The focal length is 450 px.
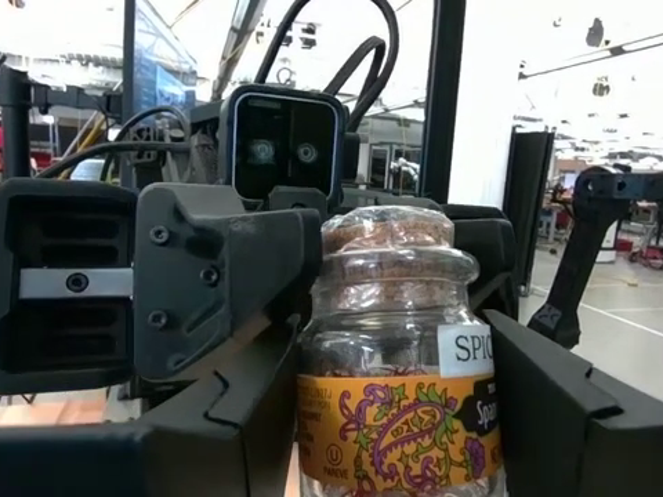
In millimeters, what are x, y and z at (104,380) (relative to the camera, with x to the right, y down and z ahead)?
(-68, 39, 134)

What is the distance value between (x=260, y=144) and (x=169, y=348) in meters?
0.091

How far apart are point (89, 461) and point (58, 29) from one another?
5714 millimetres

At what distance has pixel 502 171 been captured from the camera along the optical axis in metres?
3.968

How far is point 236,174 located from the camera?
0.177 m

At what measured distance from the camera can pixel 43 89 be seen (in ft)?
3.118

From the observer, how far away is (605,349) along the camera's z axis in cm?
316.0

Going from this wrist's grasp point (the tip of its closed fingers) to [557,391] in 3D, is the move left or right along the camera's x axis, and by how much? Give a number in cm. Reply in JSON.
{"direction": "right", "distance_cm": 2.1}

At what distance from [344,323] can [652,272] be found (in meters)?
6.358

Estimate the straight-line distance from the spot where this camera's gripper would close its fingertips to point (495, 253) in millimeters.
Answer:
80

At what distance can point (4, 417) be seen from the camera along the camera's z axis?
0.642 meters

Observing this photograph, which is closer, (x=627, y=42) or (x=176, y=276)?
(x=176, y=276)

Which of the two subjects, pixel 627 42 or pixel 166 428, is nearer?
pixel 166 428

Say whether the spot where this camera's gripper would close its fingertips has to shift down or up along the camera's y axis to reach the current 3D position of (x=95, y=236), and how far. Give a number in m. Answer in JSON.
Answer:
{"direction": "up", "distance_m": 0.024}

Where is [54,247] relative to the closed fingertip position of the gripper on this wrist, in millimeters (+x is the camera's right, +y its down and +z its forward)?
(-96, -20, 26)

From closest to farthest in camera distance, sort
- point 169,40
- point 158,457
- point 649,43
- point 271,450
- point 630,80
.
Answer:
point 158,457 → point 271,450 → point 169,40 → point 649,43 → point 630,80

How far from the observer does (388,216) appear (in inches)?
3.51

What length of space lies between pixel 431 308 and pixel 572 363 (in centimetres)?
2.6

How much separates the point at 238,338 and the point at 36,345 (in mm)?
81

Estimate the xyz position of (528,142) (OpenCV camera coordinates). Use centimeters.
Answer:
(170.5, -91.5, 381.2)

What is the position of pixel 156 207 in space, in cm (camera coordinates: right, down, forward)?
(-4.7, -1.1, 12.1)

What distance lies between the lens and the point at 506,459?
8.2cm

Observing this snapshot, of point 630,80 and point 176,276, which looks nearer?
point 176,276

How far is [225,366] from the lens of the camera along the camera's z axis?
77 mm

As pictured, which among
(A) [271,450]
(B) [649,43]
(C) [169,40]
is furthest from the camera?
(B) [649,43]

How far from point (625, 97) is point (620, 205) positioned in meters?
5.028

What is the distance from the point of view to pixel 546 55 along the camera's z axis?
14.468ft
